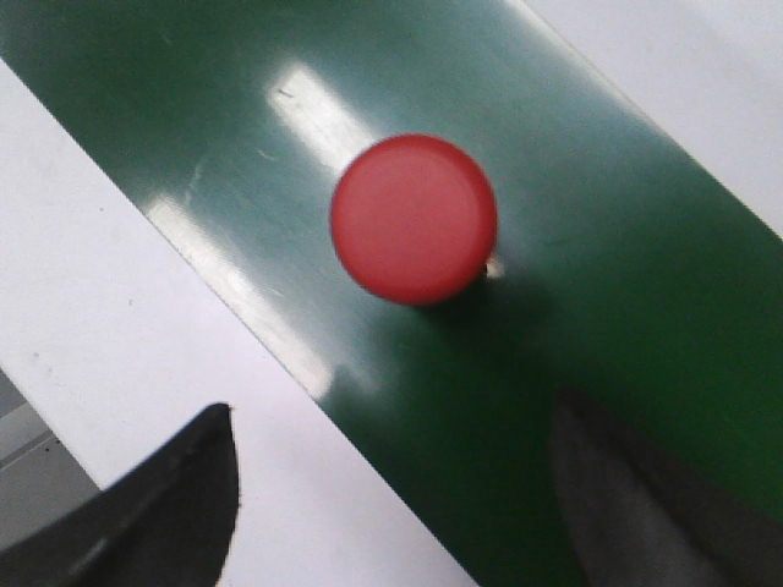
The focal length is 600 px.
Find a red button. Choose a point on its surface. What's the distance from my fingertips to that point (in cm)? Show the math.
Where the fingertips would meet: pixel (403, 444), depth ≈ 11.7 cm
Red button: pixel (414, 213), depth ≈ 11.8 cm
Forward = object depth - fingertip depth = 11.8 - 11.7 = 0.1 cm
Right of the fingertips ≈ 0.2 cm
Down from the fingertips ≈ -4.5 cm
Straight-line distance = √(forward² + right² + down²) = √(0.1² + 0.2² + (-4.5)²) = 4.5 cm
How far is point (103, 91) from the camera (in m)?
0.229
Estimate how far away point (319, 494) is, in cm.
28.7
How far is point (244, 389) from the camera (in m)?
0.293
